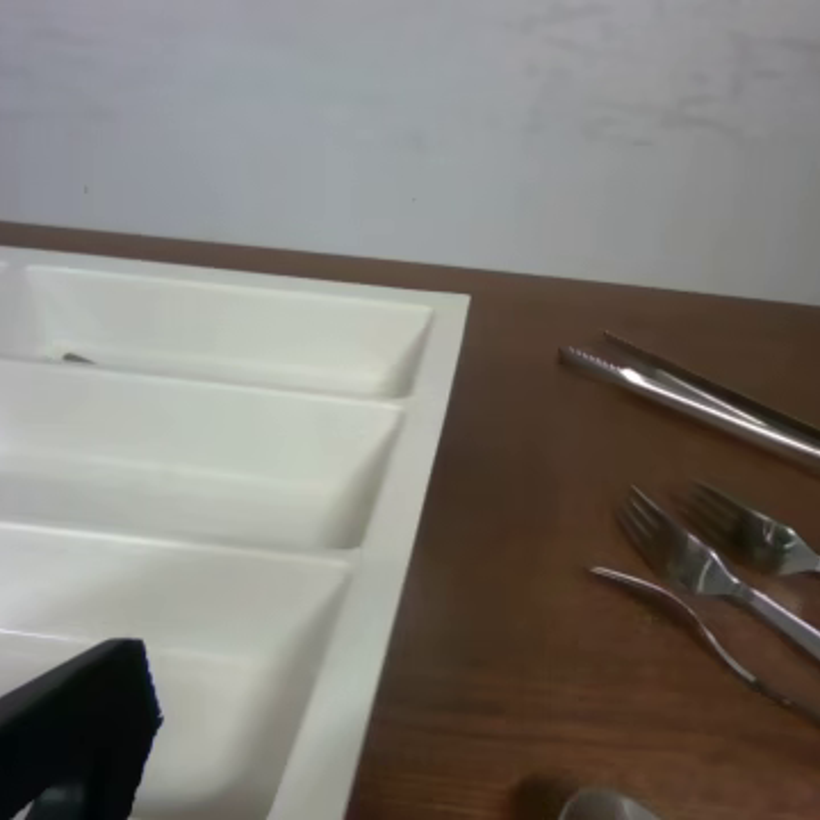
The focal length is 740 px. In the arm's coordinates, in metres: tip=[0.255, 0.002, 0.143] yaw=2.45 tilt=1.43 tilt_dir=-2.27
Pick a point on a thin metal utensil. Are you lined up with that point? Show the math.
Thin metal utensil: at (654, 593)
Where the gripper would land if it went straight down: below the image
Offset right in the image: about 0.081 m
Offset up in the image: about 0.167 m
Image right, in the arm's axes = (cos(yaw), sin(yaw)) = (cos(2.45), sin(2.45)) = (-0.770, 0.638)
Image up, in the arm's axes = (-sin(yaw), cos(yaw)) = (-0.638, -0.770)
Move = offset right * image right + offset up * image up = 0.081 * (-0.770, 0.638) + 0.167 * (-0.638, -0.770) = (-0.169, -0.077) m
New position = tip + move = (0.255, 0.002) + (-0.169, -0.077) = (0.086, -0.075) m
Distance to move = sqrt((-0.169)^2 + (-0.077)^2) = 0.186 m
Lined up (within 0.02 m)? 0.186 >= 0.02, so no
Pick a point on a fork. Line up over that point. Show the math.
Fork: at (725, 520)
Where the gripper would land if it went straight down: below the image
Offset right in the image: about 0.123 m
Offset up in the image: about 0.214 m
Image right, in the arm's axes = (cos(yaw), sin(yaw)) = (cos(2.45), sin(2.45)) = (-0.770, 0.638)
Image up, in the arm's axes = (-sin(yaw), cos(yaw)) = (-0.638, -0.770)
Move = offset right * image right + offset up * image up = 0.123 * (-0.770, 0.638) + 0.214 * (-0.638, -0.770) = (-0.231, -0.086) m
New position = tip + move = (0.255, 0.002) + (-0.231, -0.086) = (0.024, -0.084) m
Distance to move = sqrt((-0.231)^2 + (-0.086)^2) = 0.246 m
Lined up to begin with (within 0.02 m)? 0.246 >= 0.02, so no
